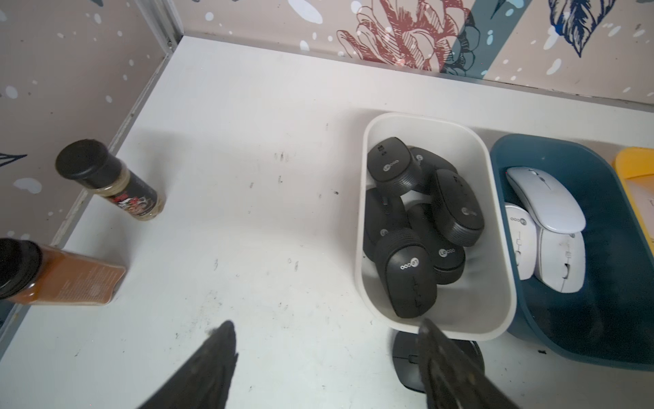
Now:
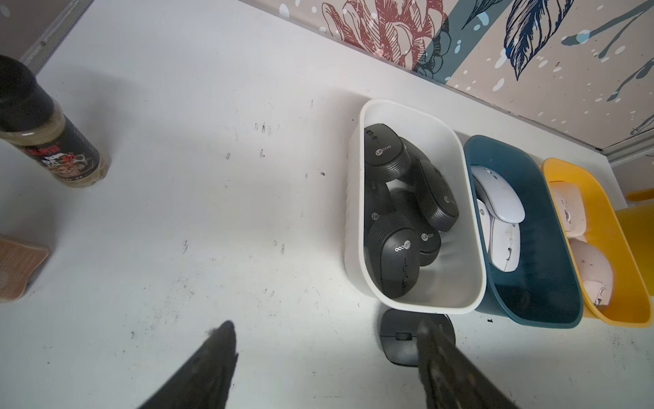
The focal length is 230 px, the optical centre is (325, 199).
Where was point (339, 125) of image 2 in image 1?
[354, 143]
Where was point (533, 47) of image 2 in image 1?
[595, 15]
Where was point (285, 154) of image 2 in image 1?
[301, 178]
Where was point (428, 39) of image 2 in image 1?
[452, 37]
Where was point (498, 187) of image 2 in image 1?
[546, 191]
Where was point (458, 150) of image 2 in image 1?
[482, 155]
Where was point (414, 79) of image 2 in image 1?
[441, 82]
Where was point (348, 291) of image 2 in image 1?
[360, 308]
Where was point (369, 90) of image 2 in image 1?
[386, 104]
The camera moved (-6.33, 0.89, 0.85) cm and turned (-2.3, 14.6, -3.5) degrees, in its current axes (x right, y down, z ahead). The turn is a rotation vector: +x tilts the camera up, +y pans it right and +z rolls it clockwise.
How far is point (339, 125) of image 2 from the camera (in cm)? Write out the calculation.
Same point in image 1: (354, 143)
Lens distortion: small
Corrected for the turn = (354, 143) rotated by (2.3, -14.6, 3.5) degrees = (299, 133)
Parallax in x = 299 - 339 = -40 px
Pixels from centre = 299 - 325 = -26 px
Depth = (focal length * move right - pixels from centre * move ahead) / parallax = (230 * (-6.33) - (-26) * 0.85) / (-40) = (-1455.9 - (-22.1)) / (-40) = -1433.8 / (-40) = 35.8 cm
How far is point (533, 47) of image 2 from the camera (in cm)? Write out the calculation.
Same point in image 1: (595, 15)
Lens distortion: small, but non-square pixels can throw off triangulation
Depth by eye ≈ 45.0 cm
